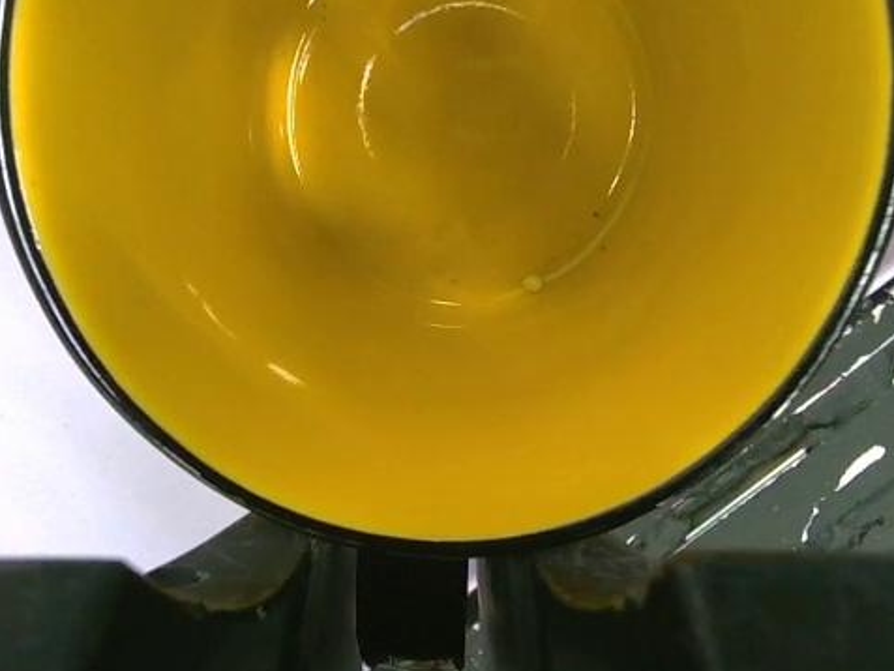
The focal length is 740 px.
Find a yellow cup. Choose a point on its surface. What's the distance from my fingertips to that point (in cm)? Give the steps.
Where the fingertips would meet: pixel (420, 440), depth ≈ 14.9 cm
Yellow cup: pixel (441, 218), depth ≈ 14.5 cm
Ahead = object depth − fingertip depth = 14.5 − 14.9 = -0.4 cm
Right of the fingertips ≈ 0.4 cm
Down from the fingertips ≈ -4.4 cm
Straight-line distance = √(ahead² + right² + down²) = √((-0.4)² + 0.4² + (-4.4)²) = 4.4 cm
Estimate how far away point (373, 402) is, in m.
0.10
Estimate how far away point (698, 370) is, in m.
0.09
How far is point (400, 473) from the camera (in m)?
0.09
